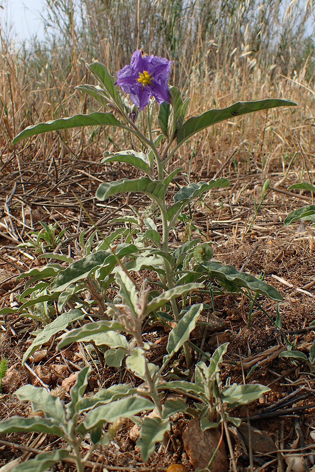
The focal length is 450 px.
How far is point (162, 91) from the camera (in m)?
0.263
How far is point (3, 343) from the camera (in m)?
0.322
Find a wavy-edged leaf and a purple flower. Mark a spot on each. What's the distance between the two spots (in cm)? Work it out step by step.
Wavy-edged leaf: pixel (226, 114), depth ≈ 25.5 cm
Purple flower: pixel (145, 78), depth ≈ 26.3 cm
Offset in the image plane ≈ 5.1 cm
Depth offset = 26.3 - 25.5 = 0.8 cm
Straight-line distance = √(offset in the image plane² + depth offset²) = √(5.1² + 0.8²) = 5.2 cm
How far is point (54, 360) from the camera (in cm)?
31.6
